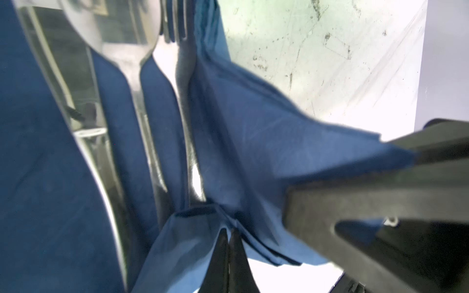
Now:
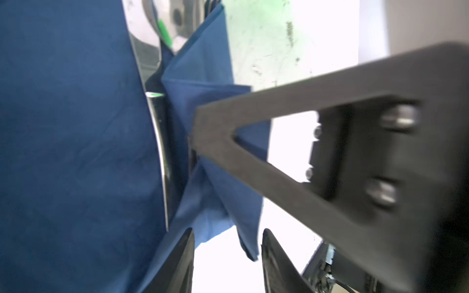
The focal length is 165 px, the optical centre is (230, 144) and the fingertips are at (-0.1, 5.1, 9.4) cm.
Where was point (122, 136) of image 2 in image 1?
[43, 197]
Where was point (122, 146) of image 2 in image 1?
[47, 208]
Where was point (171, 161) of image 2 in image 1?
[125, 206]
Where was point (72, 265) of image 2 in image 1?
out of view
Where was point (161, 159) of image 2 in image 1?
[110, 213]
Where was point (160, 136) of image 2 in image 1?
[104, 184]
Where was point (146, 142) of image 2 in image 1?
[84, 196]
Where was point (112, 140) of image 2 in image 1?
[26, 206]
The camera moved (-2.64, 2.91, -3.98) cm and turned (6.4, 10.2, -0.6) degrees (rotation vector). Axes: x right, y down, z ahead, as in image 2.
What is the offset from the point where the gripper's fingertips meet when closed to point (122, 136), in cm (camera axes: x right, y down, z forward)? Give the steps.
Same point in image 1: (43, 197)
Lens distortion: small
With the camera's turn undone = (43, 197) rotated by (-6.4, -10.2, 0.6) degrees = (-57, 234)
Disparity in x = -57 − 122 = -179 px
Pixels from centre = -57 − 230 = -287 px
Depth = (focal length × move right − pixels from centre × move ahead) / disparity = (165 × (-2.64) − (-287) × (-3.98)) / (-179) = (-435.6 − 1142.26) / (-179) = -1577.86 / (-179) = 8.8 cm
Right of the camera = (x − centre x) × depth / focal length = (122 − 230) × 8.8 / 165 = -5.8 cm
Down from the camera = (y − centre y) × depth / focal length = (136 − 144) × 8.8 / 165 = -0.4 cm
Offset = (right, down, depth) − fingertips = (-5.8, -0.4, 8.8) − (-0.1, 5.1, 9.4) = (-5.7, -5.5, -0.6) cm
Between the fingers? no
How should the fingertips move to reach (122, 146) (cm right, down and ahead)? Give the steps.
Same point in image 1: (47, 208)
Lens distortion: small
With the camera's turn undone = (47, 208) rotated by (-6.4, -10.2, 0.6) degrees = (-53, 250)
Disparity in x = -53 − 122 = -175 px
Pixels from centre = -53 − 230 = -283 px
Depth = (focal length × move right − pixels from centre × move ahead) / disparity = (165 × (-2.64) − (-283) × (-3.98)) / (-175) = (-435.6 − 1126.34) / (-175) = -1561.94 / (-175) = 8.9 cm
Right of the camera = (x − centre x) × depth / focal length = (122 − 230) × 8.9 / 165 = -5.8 cm
Down from the camera = (y − centre y) × depth / focal length = (146 − 144) × 8.9 / 165 = 0.1 cm
Offset = (right, down, depth) − fingertips = (-5.8, 0.1, 8.9) − (-0.1, 5.1, 9.4) = (-5.7, -5.0, -0.5) cm
Between the fingers? no
